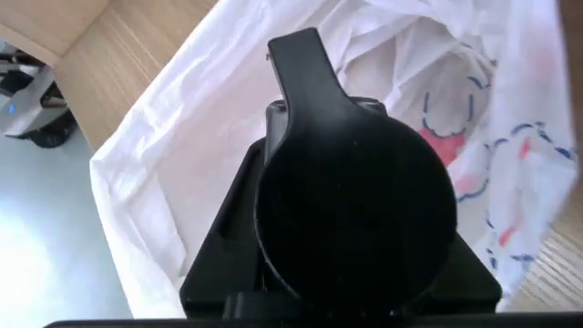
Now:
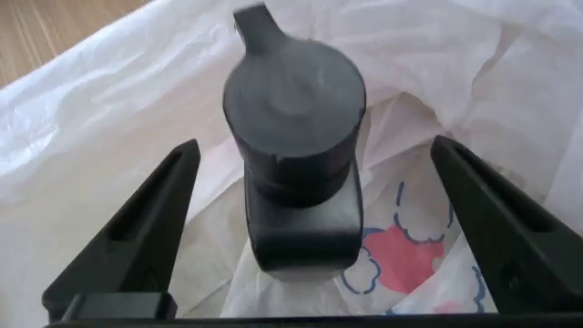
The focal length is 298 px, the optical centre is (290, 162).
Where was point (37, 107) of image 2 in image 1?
[169, 92]
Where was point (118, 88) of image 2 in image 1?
[210, 68]
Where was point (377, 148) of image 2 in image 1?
[404, 69]
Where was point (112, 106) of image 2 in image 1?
[208, 80]
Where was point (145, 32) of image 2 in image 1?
[219, 24]
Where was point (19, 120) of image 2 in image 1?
[162, 102]
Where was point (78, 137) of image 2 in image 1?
[193, 106]
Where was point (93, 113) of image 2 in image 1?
[199, 88]
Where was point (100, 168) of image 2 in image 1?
[209, 124]
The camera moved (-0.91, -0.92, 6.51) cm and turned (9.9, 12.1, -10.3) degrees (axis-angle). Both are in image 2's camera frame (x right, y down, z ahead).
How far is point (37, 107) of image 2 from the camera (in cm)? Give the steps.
Match in image 1: (169, 92)
Lens distortion: small
With the camera's turn undone = (169, 92) rotated by (-9.9, -12.1, 10.3) degrees = (105, 112)
Parallax in x = 105 − 37 = 68 px
Pixels from centre = 105 − 290 = -185 px
Depth = (focal length × move right − pixels from centre × move ahead) ÷ parallax = (298 × (-0.91) − (-185) × 6.51) ÷ 68 = (-271.18 − (-1204.35)) ÷ 68 = 933.17 ÷ 68 = 13.7 cm
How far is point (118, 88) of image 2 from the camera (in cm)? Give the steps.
Match in image 1: (210, 68)
Lens distortion: small
With the camera's turn undone = (210, 68) rotated by (-9.9, -12.1, 10.3) degrees = (158, 98)
Parallax in x = 158 − 118 = 40 px
Pixels from centre = 158 − 290 = -132 px
Depth = (focal length × move right − pixels from centre × move ahead) ÷ parallax = (298 × (-0.91) − (-132) × 6.51) ÷ 40 = (-271.18 − (-859.32)) ÷ 40 = 588.14 ÷ 40 = 14.7 cm
